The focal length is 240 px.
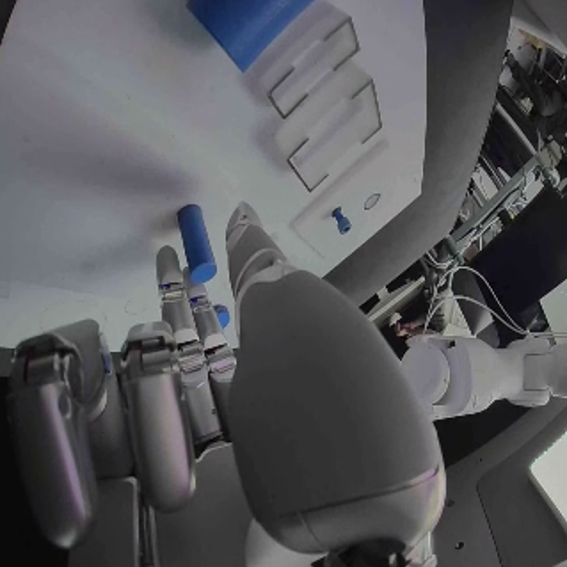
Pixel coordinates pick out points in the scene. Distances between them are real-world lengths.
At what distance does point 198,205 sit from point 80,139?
0.08m

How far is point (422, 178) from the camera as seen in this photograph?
0.29 metres

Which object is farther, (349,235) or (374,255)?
(374,255)

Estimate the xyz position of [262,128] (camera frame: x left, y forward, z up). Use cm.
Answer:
(1.2, 13.6, 7.7)

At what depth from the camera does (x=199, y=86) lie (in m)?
0.10

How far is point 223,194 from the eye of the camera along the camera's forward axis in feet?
0.51

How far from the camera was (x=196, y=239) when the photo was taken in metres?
0.13

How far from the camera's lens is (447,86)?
0.580 feet

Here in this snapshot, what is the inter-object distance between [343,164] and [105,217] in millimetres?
182

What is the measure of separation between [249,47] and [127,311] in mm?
194

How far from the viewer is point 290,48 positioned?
0.10m

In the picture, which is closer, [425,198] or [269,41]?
[269,41]

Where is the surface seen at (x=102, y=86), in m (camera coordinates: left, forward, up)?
(0.077, 0.072, 0.071)

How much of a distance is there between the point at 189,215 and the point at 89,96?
2.99 inches

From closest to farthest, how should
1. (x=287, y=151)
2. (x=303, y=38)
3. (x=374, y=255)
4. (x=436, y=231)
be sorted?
(x=303, y=38) < (x=287, y=151) < (x=374, y=255) < (x=436, y=231)

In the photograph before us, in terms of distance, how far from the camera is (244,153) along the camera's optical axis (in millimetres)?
143

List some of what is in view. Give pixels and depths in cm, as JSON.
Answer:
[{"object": "small blue peg", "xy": [196, 240], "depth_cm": 12.8}]

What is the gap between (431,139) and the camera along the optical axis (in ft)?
0.77
